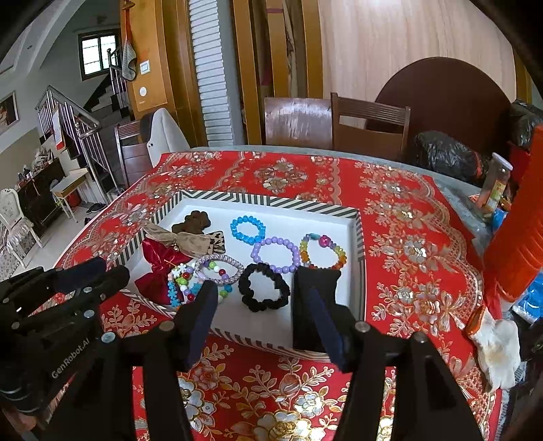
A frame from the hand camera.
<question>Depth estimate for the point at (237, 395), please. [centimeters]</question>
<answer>15.6 cm</answer>
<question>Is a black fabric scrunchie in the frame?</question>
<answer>yes</answer>
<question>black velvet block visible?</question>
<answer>yes</answer>
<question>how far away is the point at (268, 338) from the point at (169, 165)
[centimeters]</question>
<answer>60.6 cm</answer>
